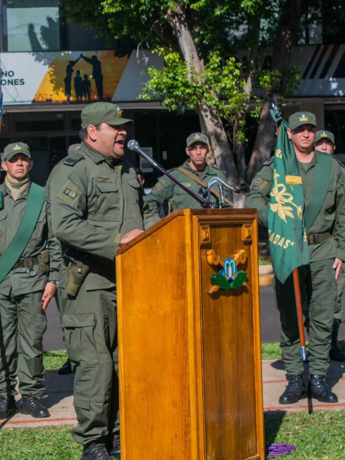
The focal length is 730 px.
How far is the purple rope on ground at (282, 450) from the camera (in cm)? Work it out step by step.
Edge pixels: (265, 450), (295, 450)
Actual size ≈ 18.5 cm
Apparent size = 295 - 265 = 30 px
Depth = focal length * actual size / apparent size = 730 * 18.5 / 30 = 450.2 cm
